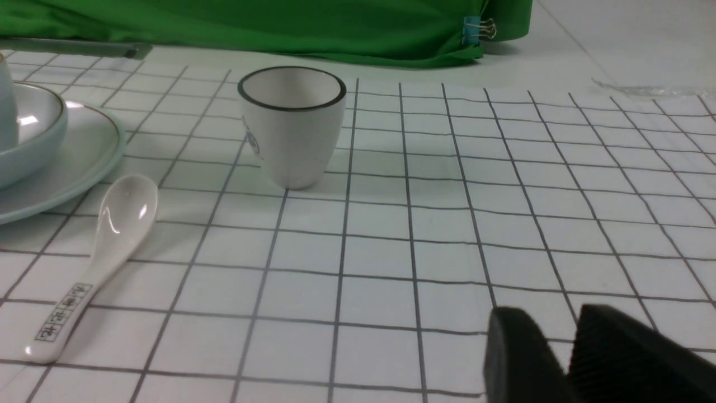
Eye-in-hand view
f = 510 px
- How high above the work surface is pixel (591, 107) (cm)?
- 0.0 cm
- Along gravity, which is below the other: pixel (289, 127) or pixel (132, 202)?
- pixel (132, 202)
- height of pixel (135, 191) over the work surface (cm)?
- 2.3 cm
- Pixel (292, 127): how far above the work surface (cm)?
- 6.4 cm
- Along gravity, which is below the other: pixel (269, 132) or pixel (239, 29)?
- pixel (239, 29)
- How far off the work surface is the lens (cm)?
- 22.9 cm
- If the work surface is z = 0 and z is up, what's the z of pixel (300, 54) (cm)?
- 0.0 cm
